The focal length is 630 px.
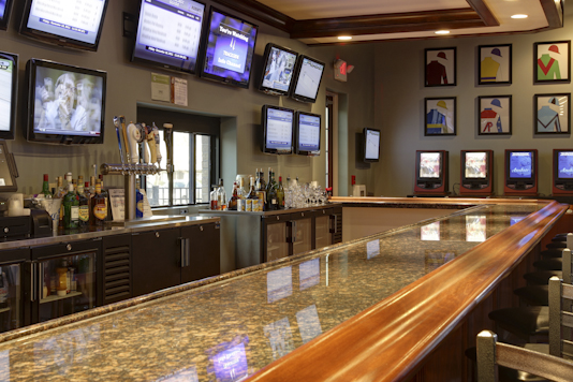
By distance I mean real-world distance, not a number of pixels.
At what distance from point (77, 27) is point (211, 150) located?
2.29m

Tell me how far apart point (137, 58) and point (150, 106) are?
1.63ft

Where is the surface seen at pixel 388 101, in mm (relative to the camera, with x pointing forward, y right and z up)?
(9725, 1570, 1378)

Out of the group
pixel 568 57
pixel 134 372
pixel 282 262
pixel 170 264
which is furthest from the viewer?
pixel 568 57

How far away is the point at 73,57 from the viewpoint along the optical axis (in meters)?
3.98

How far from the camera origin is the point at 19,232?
2.99m

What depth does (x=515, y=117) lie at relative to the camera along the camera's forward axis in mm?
9054

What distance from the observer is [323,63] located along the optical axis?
283 inches

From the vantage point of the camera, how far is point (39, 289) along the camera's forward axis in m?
3.01

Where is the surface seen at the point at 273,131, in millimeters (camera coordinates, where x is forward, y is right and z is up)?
(6342, -137, 600)

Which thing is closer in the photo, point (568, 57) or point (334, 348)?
point (334, 348)

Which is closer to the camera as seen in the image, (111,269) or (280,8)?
(111,269)

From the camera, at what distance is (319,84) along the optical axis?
7.26m

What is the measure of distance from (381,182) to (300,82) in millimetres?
3473

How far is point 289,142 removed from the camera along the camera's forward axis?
6679 millimetres

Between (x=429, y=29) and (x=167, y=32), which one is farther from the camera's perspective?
(x=429, y=29)

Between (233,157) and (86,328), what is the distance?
4695mm

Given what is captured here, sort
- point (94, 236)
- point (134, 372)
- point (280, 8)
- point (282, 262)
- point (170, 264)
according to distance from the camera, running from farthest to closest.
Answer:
point (280, 8), point (170, 264), point (94, 236), point (282, 262), point (134, 372)

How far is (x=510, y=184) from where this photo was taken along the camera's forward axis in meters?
8.77

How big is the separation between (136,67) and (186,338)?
3679 millimetres

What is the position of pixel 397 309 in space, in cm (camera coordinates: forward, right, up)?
(139, 24, -26)

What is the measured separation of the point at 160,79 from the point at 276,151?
1.91 m

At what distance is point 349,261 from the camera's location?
7.43 ft
